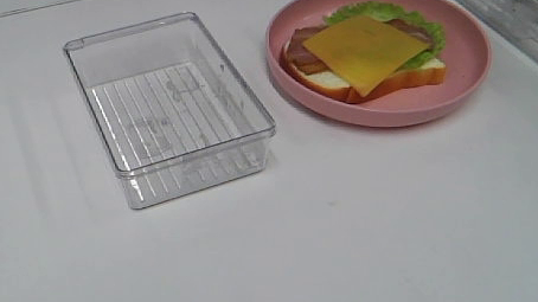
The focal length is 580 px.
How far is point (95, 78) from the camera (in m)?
0.581
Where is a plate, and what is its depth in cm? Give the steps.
Pixel: (466, 53)
Opposite edges: (267, 55), (490, 55)
Size in pixels = 490 − 267 = 223 px
Actual size ≈ 20.5 cm
Distance from the camera = focal length × actual size / size in pixels = 580 × 20.5 / 223 = 53.3 cm
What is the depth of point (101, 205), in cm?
48.2
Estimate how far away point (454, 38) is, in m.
0.586
